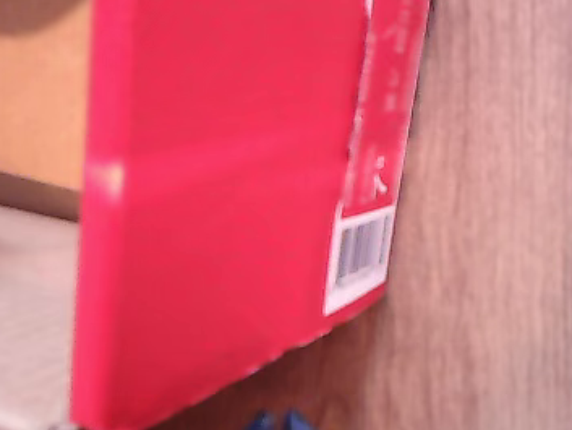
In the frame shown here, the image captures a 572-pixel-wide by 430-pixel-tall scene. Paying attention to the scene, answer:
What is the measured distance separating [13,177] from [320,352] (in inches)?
4.63

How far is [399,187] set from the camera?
0.186m

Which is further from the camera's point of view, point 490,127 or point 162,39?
point 490,127

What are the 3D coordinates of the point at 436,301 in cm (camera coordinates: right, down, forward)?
(3.8, 2.2, 18.4)

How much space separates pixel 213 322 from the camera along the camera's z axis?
0.101 meters

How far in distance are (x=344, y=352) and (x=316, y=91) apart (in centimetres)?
9.6

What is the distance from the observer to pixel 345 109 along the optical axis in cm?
13.3

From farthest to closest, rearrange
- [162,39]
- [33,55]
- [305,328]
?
[33,55]
[305,328]
[162,39]

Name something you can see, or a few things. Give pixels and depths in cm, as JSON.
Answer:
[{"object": "shoebox", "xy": [227, 119], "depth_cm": 9.6}]

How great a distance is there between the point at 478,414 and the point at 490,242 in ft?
0.141

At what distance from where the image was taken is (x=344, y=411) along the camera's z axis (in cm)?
19.7

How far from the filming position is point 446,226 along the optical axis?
0.596 feet

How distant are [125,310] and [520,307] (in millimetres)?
119

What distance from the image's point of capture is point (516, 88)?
0.173m

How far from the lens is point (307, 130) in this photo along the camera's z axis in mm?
119

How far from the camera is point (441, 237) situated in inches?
7.18

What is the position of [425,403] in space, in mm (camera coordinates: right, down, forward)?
(36, 48, 187)

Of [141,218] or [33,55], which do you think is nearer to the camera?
[141,218]
